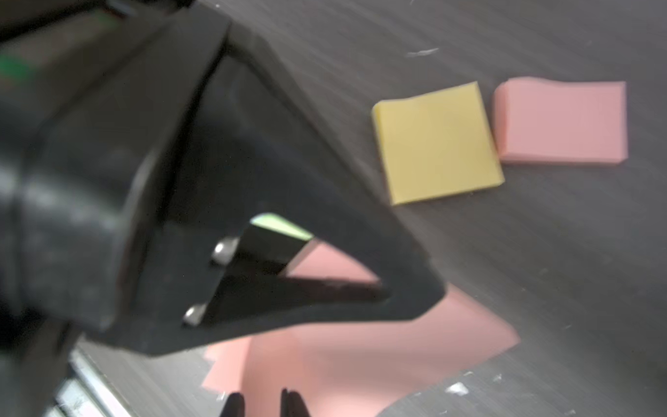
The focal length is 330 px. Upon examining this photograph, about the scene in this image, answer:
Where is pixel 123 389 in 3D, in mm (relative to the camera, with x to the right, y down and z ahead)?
(-181, 146, 250)

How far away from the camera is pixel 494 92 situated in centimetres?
28.1

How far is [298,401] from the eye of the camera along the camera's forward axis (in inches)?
3.34

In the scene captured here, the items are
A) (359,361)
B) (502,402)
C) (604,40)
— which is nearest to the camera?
(359,361)

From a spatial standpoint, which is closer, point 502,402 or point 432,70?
point 502,402

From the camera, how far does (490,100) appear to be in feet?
0.919

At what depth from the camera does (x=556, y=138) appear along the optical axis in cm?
26.1

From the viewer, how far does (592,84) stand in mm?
268

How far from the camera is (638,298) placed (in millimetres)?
257

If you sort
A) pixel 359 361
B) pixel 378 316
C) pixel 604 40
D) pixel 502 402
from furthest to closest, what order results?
1. pixel 604 40
2. pixel 502 402
3. pixel 359 361
4. pixel 378 316

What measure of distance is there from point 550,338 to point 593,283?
4.5 centimetres

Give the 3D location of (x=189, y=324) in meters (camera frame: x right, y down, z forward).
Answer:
(-0.034, 0.026, 0.072)

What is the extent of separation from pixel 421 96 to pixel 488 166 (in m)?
0.068

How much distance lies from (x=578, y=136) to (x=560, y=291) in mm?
99

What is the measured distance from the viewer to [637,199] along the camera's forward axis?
26.7cm

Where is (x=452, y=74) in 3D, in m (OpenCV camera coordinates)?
(0.088, -0.098, 0.284)

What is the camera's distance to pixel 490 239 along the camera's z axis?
265 mm

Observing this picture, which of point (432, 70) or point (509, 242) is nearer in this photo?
point (509, 242)

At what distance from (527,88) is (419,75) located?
0.237ft

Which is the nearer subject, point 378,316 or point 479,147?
point 378,316

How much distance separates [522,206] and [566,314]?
0.239 feet

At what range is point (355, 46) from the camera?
11.44 inches
